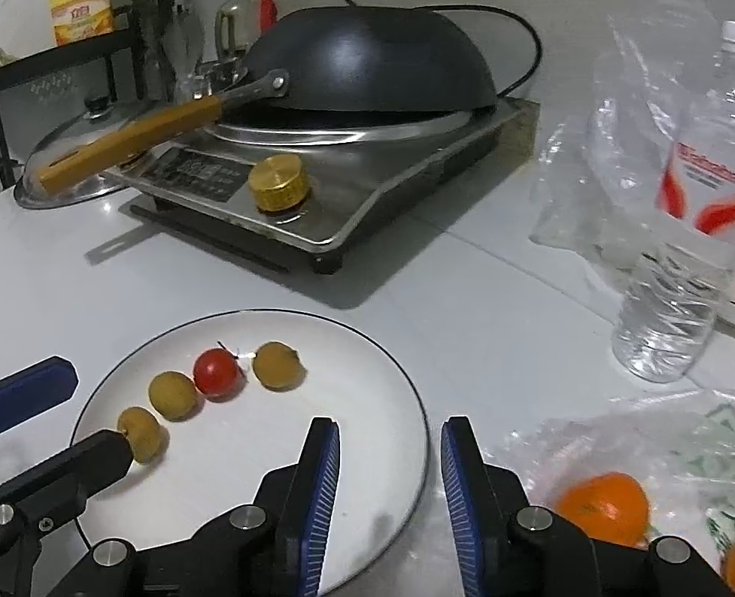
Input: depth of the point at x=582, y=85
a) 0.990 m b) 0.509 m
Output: b)
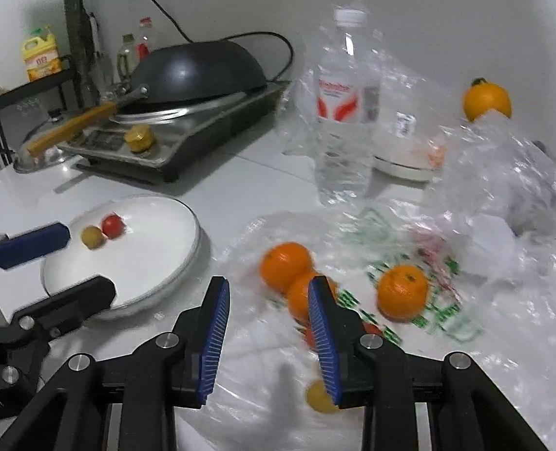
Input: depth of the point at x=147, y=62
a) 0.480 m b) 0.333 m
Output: a)
